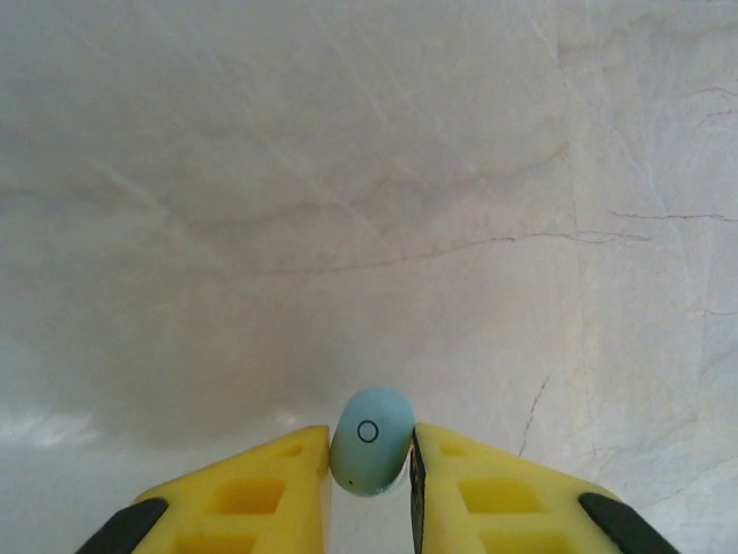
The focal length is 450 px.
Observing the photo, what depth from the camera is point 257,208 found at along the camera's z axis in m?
0.087

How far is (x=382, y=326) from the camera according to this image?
4.20 inches

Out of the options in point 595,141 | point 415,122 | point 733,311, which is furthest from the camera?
point 733,311

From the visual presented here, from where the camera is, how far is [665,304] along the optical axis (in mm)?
150

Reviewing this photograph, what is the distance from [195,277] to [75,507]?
2.09 inches

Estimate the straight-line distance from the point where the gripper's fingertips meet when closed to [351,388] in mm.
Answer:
19

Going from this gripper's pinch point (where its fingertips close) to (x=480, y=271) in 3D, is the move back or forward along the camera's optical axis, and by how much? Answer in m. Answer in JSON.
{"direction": "forward", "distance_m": 0.021}

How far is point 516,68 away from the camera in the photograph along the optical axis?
0.100 meters

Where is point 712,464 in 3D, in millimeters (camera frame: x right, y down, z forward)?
(156, 83, 201)

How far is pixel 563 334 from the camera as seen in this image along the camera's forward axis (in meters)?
0.134

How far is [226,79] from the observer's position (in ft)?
0.256

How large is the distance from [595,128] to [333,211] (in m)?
0.073

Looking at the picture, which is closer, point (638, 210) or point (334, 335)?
point (334, 335)

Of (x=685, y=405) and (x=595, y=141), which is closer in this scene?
(x=595, y=141)

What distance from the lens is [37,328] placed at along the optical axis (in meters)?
0.078

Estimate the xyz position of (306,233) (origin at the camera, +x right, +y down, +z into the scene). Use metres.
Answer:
(-0.012, -0.009, 0.092)

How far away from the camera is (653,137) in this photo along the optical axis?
4.89 inches

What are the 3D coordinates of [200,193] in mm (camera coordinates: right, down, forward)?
(-30, -15, 82)

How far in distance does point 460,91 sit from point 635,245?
7.8 cm

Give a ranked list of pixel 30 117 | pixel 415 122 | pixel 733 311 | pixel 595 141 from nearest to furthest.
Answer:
pixel 30 117 < pixel 415 122 < pixel 595 141 < pixel 733 311

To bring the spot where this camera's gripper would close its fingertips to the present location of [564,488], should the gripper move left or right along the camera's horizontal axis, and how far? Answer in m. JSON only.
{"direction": "right", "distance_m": 0.027}

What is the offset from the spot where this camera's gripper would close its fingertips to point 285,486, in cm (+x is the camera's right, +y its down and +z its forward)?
(-1.3, -0.4, -2.5)

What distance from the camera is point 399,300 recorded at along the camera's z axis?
4.19 inches

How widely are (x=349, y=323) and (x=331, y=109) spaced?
0.150ft

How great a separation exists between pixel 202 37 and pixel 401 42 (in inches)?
1.47

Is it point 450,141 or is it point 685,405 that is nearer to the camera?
point 450,141

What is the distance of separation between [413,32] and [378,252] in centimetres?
4.5
